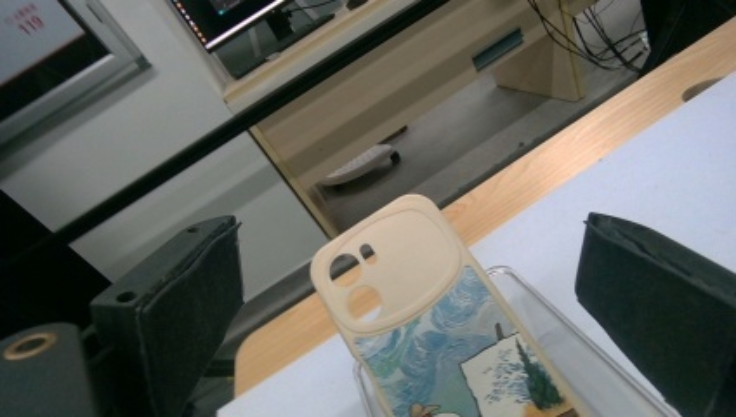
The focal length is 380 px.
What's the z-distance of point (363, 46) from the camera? 941mm
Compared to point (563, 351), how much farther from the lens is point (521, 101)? 1622mm
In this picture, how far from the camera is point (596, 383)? 207mm
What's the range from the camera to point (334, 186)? 2117mm
